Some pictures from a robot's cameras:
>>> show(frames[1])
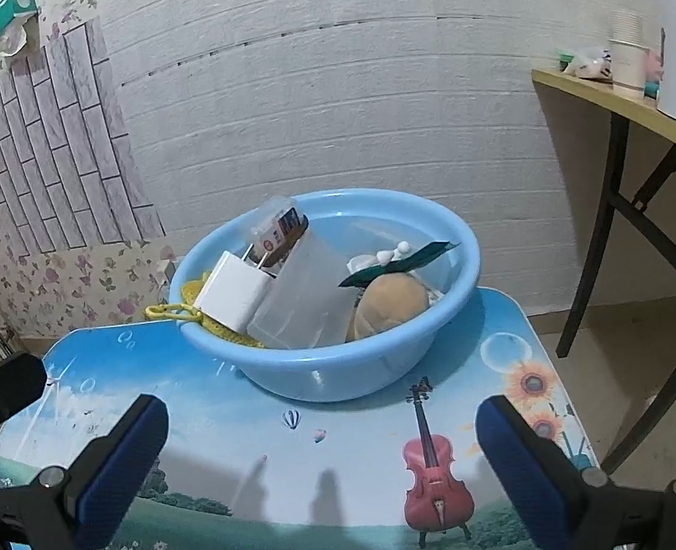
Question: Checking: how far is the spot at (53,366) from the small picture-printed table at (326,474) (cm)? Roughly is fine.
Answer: The direct distance between the spot at (53,366) and the small picture-printed table at (326,474) works out to 38 centimeters.

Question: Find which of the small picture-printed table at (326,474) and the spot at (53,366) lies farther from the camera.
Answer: Of the small picture-printed table at (326,474) and the spot at (53,366), the one with the larger depth is the spot at (53,366).

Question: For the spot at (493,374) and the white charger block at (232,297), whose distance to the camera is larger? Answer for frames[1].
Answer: Of the spot at (493,374) and the white charger block at (232,297), the one sitting further away is the spot at (493,374).

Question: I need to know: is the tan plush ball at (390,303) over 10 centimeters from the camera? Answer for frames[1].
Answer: Yep.

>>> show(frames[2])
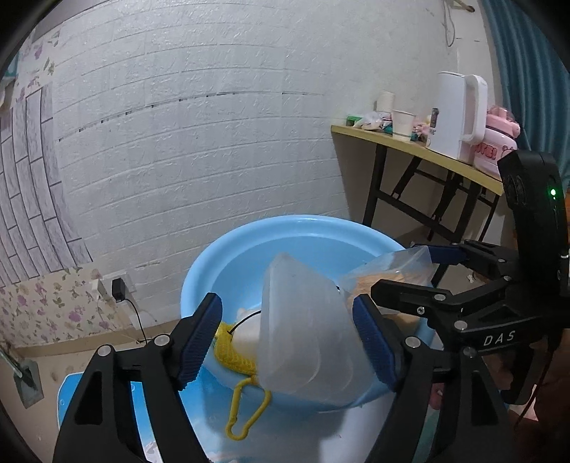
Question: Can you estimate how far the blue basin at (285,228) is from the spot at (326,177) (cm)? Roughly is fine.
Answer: The blue basin at (285,228) lies at a distance from the spot at (326,177) of about 54 centimeters.

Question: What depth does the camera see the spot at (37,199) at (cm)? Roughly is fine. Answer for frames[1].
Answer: Along the camera's viewing axis, the spot at (37,199) is 83 centimeters out.

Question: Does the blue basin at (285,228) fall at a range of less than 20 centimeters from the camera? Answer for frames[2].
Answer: Nope.

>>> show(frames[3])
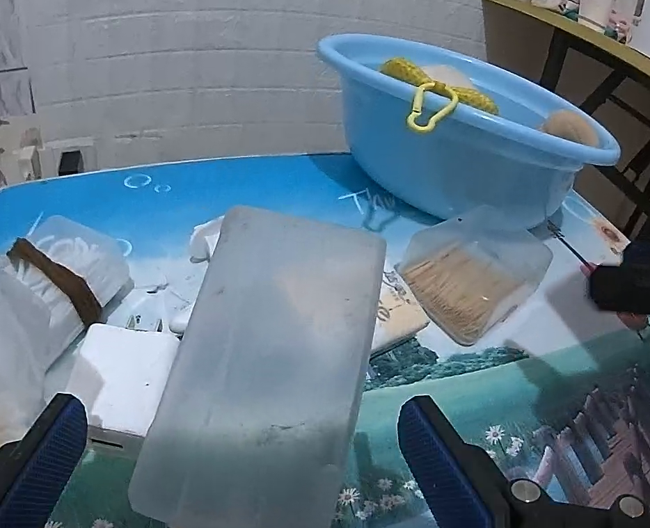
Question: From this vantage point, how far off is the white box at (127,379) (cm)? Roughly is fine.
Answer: Measured from the camera, the white box at (127,379) is 13 centimeters away.

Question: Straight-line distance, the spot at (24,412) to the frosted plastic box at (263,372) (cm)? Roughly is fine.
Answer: The Euclidean distance from the spot at (24,412) to the frosted plastic box at (263,372) measures 8 centimeters.

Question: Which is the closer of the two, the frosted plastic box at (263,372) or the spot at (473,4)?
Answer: When the frosted plastic box at (263,372) and the spot at (473,4) are compared by distance to the camera, the closer is the frosted plastic box at (263,372).

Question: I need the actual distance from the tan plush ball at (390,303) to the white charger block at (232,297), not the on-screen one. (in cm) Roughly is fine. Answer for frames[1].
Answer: The tan plush ball at (390,303) and the white charger block at (232,297) sit about 11 centimeters from each other.

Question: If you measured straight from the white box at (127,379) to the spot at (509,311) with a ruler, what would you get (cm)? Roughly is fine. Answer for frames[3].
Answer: A straight line from the white box at (127,379) to the spot at (509,311) would be 21 centimeters long.

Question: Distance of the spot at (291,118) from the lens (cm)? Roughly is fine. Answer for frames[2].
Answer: Seen from the camera, the spot at (291,118) lies at a depth of 60 centimeters.

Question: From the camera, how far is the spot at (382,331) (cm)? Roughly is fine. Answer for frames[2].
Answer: The spot at (382,331) has a depth from the camera of 8 centimeters.

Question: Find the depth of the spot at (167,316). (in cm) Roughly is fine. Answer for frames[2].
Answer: Looking through the camera, the spot at (167,316) is about 73 centimeters away.

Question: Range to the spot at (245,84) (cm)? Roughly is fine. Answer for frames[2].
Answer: Relative to the camera, the spot at (245,84) sits at a depth of 49 centimeters.

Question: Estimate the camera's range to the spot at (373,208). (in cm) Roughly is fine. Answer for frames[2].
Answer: The range from the camera to the spot at (373,208) is 83 centimeters.

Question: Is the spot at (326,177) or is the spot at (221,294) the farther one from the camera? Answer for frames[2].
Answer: Given the spot at (326,177) and the spot at (221,294), the farther one from the lens is the spot at (326,177).

